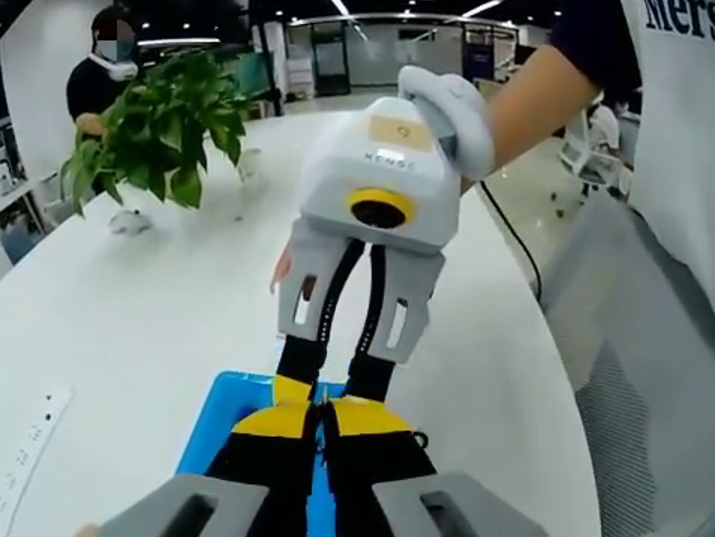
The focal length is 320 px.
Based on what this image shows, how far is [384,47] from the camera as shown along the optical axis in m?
5.262

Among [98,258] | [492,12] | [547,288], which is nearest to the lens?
[547,288]

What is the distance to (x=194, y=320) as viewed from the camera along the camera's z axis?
1.213 feet

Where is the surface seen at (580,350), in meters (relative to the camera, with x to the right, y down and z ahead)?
(0.287, 0.104, 0.320)

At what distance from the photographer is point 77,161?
0.372 meters

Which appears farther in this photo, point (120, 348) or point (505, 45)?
point (505, 45)

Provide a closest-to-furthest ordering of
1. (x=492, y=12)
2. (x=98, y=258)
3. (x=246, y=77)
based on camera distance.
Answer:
(x=98, y=258)
(x=246, y=77)
(x=492, y=12)

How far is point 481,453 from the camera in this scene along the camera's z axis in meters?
0.230

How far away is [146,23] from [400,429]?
5.769 m

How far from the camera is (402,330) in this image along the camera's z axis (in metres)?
0.165

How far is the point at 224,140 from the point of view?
0.481m

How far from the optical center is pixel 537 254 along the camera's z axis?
1.818 m

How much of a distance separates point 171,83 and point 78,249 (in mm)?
461

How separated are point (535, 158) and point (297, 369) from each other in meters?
4.220

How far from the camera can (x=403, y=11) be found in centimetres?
472.1

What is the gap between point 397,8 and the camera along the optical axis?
4.665 meters

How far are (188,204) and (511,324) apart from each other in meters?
0.531

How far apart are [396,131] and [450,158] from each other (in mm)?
30

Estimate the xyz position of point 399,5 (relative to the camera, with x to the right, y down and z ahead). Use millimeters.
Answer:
(1027, -5088, 4580)

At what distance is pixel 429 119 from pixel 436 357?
0.257 m

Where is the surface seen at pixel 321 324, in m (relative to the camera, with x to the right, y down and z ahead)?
(-0.019, 0.030, 0.167)

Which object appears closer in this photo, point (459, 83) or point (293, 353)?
point (459, 83)

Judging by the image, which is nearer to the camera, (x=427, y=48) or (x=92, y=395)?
(x=92, y=395)
